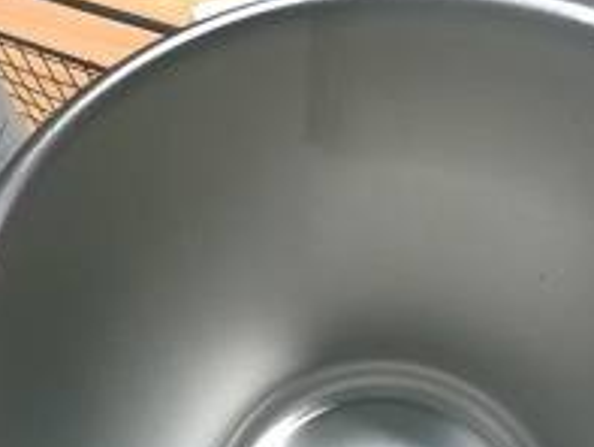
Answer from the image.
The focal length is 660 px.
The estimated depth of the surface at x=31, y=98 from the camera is 15.2 in.
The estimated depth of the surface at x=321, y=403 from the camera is 5.5 in.
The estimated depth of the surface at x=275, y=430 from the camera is 5.3 in.
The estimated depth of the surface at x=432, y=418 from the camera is 5.4 in.
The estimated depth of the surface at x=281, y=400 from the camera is 5.3 in.
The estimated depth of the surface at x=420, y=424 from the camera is 5.4 in.
